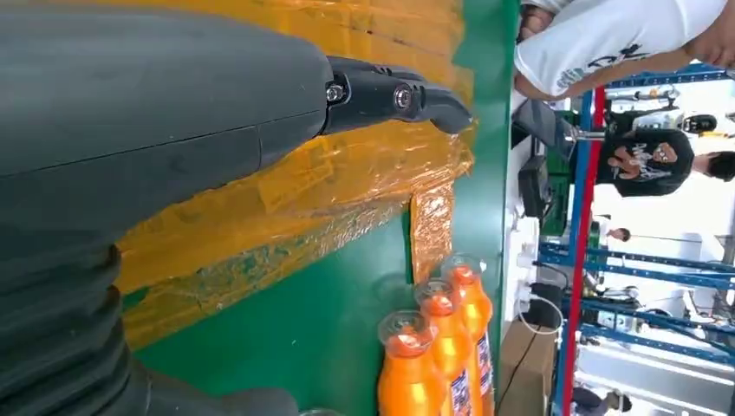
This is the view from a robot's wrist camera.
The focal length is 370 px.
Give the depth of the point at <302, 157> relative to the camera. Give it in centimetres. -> 27 centimetres.
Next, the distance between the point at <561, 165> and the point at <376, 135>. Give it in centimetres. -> approx 215 centimetres
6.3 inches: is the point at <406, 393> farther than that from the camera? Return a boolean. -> true
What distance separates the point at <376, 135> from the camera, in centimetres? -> The depth is 35 centimetres.
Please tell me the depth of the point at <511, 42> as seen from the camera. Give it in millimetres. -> Maybe 736 millimetres.
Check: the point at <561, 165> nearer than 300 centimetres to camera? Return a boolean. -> true
